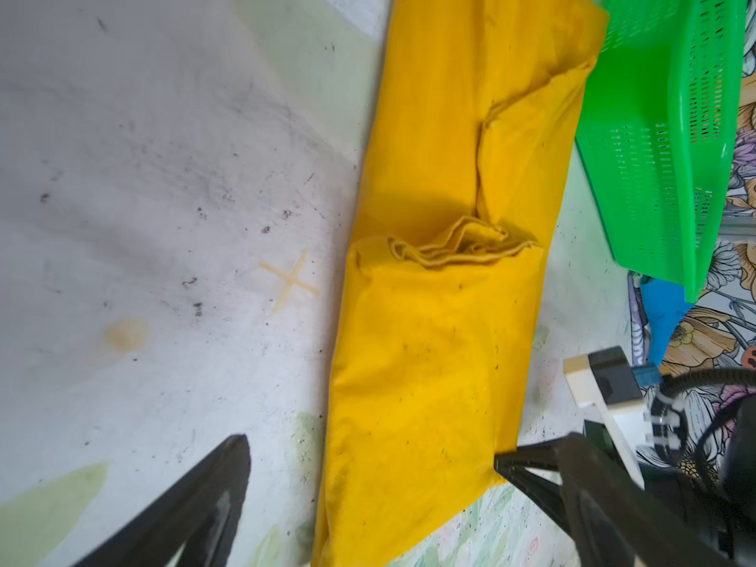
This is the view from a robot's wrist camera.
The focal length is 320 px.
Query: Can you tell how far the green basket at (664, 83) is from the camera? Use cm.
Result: The green basket lies at roughly 23.7 centimetres from the camera.
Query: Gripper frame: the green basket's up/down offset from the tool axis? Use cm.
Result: Viewed through the wrist-mounted camera, the green basket is displaced vertically from the gripper's boresight by 9.9 centimetres up.
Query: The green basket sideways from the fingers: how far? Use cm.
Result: The left-right offset of the green basket with respect to the end effector is 19.6 centimetres right.
